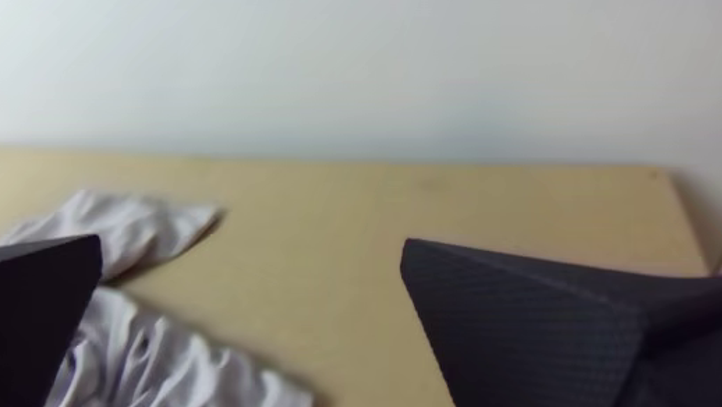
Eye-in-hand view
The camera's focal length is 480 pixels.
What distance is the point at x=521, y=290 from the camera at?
0.072 m
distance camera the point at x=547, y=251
0.459 m
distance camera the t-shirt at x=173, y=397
0.339 m
